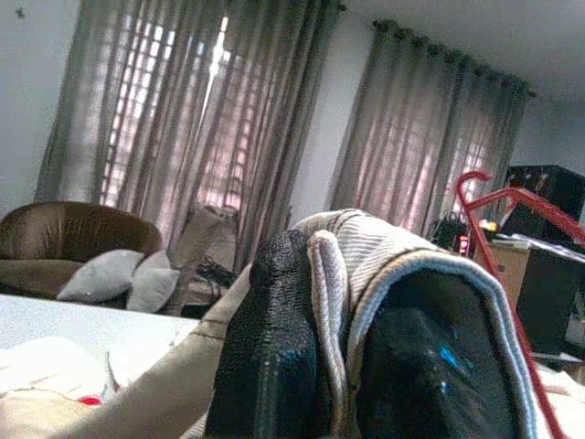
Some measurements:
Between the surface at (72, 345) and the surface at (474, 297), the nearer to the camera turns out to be the surface at (474, 297).
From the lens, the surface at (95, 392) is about 46.4 cm away.
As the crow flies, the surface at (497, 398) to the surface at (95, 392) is 52.6 cm.
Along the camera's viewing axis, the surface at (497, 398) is 6.3 cm out.
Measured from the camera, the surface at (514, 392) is 6.6 cm away.
